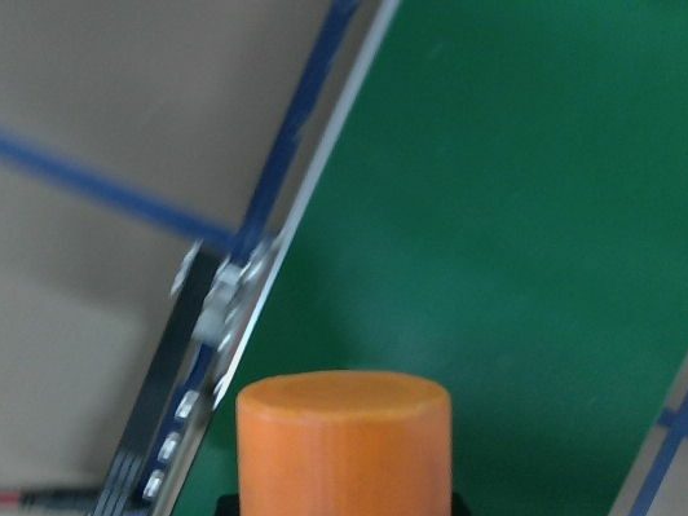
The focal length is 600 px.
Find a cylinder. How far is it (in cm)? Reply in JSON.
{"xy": [345, 449], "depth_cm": 10.6}
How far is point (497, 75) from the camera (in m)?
0.190
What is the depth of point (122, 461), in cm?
21.5
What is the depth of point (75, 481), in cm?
26.9
